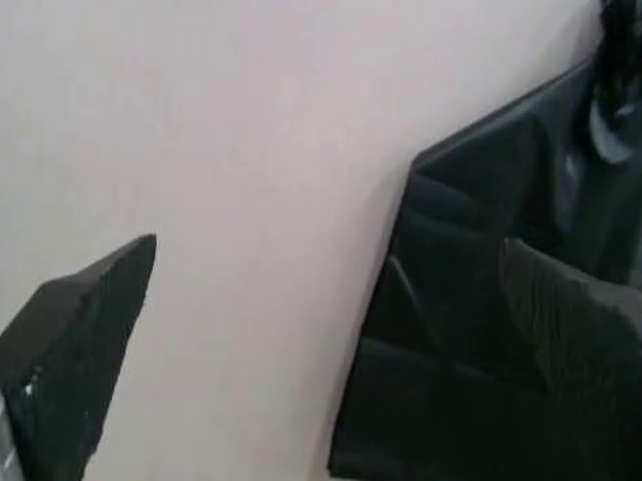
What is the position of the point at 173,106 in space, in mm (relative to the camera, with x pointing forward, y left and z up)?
(369, 126, 86)

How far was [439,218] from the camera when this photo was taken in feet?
1.327

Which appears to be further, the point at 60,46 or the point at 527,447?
the point at 527,447

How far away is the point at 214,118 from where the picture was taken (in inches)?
14.79

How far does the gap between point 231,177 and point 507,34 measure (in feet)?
0.845

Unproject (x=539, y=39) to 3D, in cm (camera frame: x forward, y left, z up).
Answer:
(39.8, -19.0, 13.1)

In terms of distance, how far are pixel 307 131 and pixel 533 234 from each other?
0.220 metres

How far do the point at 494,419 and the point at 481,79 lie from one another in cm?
25.9

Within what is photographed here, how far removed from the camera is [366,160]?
1.321ft

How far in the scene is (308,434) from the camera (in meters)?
0.471

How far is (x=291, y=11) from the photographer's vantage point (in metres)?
0.364

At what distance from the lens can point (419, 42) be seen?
0.384 m

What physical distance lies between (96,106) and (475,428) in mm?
434

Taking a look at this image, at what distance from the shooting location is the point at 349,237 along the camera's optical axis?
419 mm

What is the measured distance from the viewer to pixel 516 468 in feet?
1.594

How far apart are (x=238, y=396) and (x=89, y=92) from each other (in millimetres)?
256

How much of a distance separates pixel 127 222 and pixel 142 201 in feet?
0.067

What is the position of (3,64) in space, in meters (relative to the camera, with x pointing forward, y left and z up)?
(0.341, 0.260, 0.108)

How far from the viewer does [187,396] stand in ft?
1.436

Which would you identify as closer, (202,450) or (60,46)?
(60,46)

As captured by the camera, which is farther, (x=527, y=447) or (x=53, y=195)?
(x=527, y=447)
